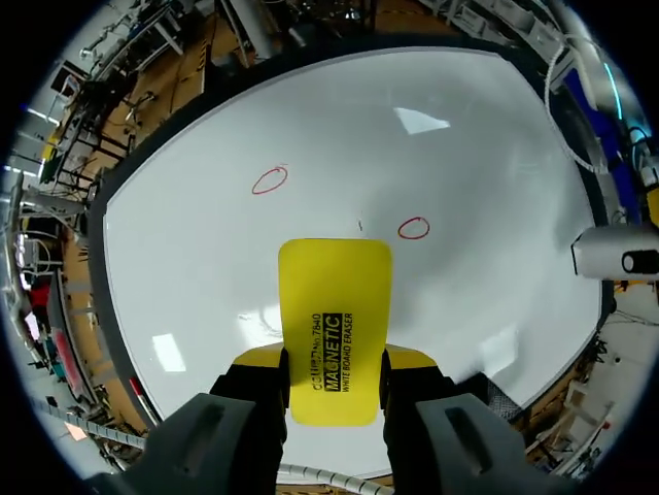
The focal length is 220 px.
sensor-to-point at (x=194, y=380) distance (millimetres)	213
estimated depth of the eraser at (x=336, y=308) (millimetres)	88
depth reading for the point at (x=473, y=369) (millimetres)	186
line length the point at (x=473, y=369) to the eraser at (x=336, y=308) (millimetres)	217
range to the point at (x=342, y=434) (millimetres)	195
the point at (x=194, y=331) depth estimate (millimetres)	214
